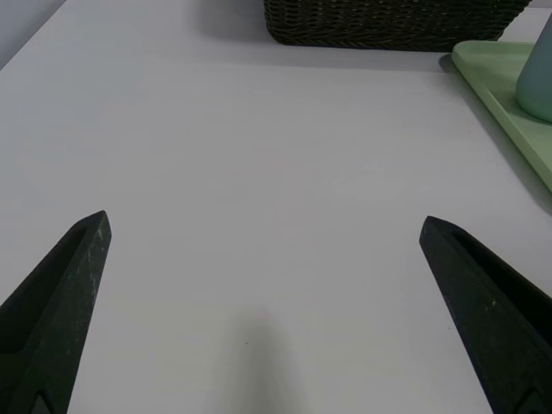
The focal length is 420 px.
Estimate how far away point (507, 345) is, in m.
0.084
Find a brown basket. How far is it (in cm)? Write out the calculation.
Position in the image: (407, 25)
Endpoints: (267, 25), (507, 25)
Size in the image = 507 − 267 = 240 px
Actual size ≈ 23.7 cm
Distance = focal length × actual size ÷ size in the image = 420 × 23.7 ÷ 240 = 41.5 cm
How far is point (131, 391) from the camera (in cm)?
18.0
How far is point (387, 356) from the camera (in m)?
0.194
